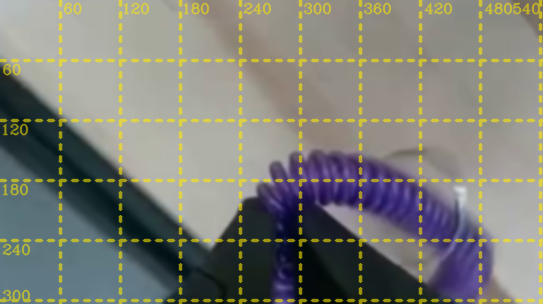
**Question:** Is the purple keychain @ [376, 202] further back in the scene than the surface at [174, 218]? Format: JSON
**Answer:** {"value": false}

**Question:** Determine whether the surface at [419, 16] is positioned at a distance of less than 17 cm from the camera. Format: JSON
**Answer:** {"value": true}

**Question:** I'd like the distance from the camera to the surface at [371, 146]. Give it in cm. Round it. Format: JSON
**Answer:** {"value_cm": 13}

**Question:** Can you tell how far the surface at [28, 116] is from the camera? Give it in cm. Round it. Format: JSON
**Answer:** {"value_cm": 13}

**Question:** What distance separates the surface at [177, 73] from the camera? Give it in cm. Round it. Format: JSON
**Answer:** {"value_cm": 12}

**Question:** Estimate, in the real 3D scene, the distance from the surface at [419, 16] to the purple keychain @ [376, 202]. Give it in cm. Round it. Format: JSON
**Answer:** {"value_cm": 4}

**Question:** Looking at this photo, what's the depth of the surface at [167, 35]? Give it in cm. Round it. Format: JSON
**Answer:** {"value_cm": 12}

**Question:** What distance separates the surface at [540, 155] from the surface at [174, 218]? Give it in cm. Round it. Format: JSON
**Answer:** {"value_cm": 9}

